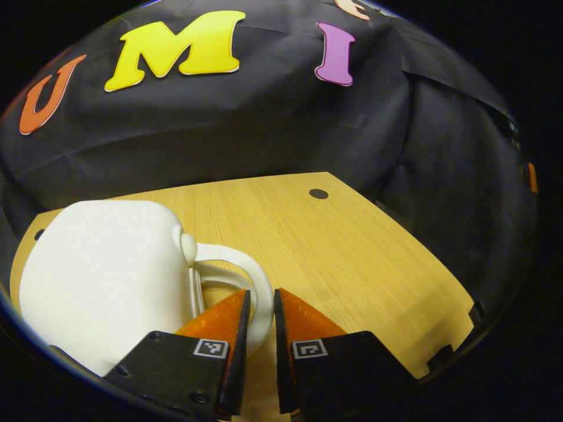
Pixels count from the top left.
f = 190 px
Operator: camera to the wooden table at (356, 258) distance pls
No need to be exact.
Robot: ~0.30 metres.
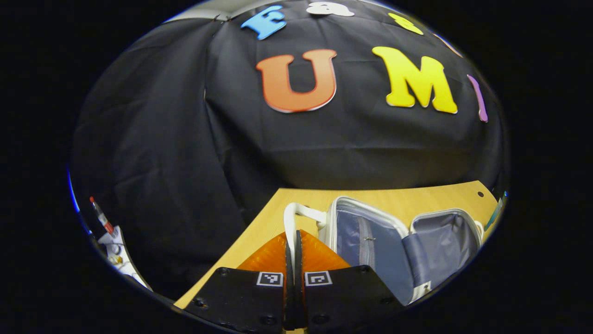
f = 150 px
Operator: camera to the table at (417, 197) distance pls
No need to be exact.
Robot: ~0.38 metres.
